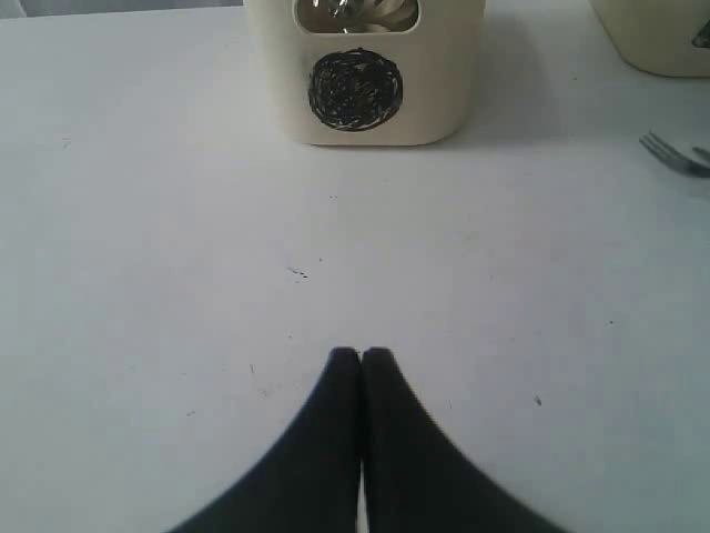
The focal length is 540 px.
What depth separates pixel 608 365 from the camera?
273 millimetres

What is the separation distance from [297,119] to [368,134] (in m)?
0.054

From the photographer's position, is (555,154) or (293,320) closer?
(293,320)

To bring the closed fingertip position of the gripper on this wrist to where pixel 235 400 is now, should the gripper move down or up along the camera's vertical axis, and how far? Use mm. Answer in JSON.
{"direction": "down", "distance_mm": 45}

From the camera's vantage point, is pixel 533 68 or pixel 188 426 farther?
pixel 533 68

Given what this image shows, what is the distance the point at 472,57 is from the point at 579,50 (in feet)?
0.653

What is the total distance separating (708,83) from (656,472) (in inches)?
14.67

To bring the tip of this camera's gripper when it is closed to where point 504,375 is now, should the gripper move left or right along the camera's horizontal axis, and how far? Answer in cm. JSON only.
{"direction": "right", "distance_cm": 7.3}

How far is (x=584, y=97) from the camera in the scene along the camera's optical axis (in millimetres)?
464

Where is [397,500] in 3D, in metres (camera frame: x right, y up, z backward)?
(0.005, -0.031, -0.065)

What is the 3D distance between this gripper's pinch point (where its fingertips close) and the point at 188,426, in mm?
170

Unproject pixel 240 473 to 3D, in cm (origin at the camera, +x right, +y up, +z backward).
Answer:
(-5.0, -10.2, -24.2)

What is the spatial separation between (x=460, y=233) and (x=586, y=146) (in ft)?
0.462

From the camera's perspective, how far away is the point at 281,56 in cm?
37.1

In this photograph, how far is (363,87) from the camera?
379 mm

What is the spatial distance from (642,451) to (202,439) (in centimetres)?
19.6

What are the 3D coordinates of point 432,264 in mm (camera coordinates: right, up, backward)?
(48, -14, -331)

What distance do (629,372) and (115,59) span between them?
0.543m

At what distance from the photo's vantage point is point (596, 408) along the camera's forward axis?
0.841 feet

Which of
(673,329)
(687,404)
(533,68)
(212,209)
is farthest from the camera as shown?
(533,68)

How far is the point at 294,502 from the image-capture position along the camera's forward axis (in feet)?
0.212

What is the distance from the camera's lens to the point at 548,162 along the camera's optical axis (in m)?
0.402

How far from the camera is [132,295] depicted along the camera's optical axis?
32.4 cm

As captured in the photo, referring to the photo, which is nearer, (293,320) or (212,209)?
(293,320)

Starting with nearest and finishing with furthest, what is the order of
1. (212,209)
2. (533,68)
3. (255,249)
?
(255,249) → (212,209) → (533,68)

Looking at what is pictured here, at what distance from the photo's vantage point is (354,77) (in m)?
0.374

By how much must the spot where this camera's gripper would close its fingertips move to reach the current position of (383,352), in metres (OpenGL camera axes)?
(0.014, -0.026, -0.164)
